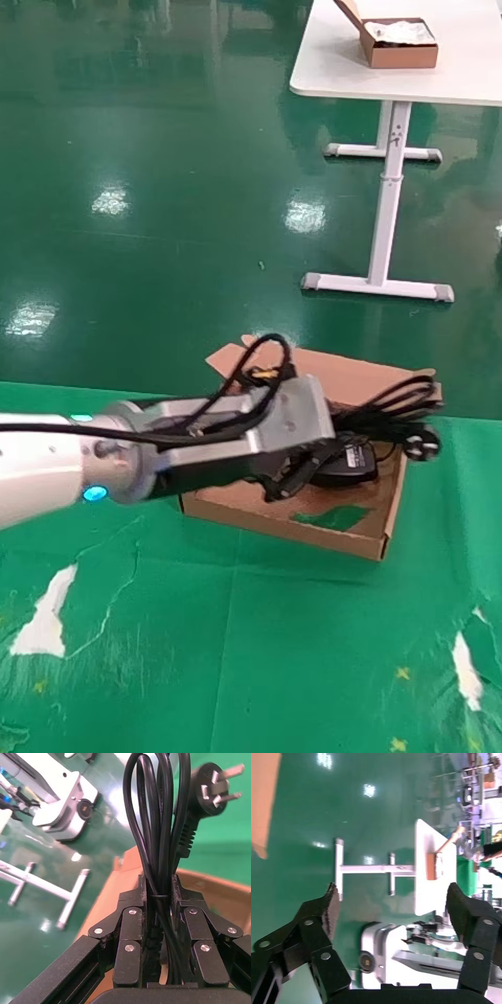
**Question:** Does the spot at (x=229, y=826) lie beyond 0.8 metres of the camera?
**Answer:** No.

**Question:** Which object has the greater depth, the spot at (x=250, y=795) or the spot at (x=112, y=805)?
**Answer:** The spot at (x=112, y=805).

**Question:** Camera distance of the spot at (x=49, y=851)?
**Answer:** 2.47 metres.

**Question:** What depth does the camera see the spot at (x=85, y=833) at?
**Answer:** 2.21 metres.

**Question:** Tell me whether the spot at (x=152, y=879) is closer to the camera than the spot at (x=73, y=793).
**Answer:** Yes.

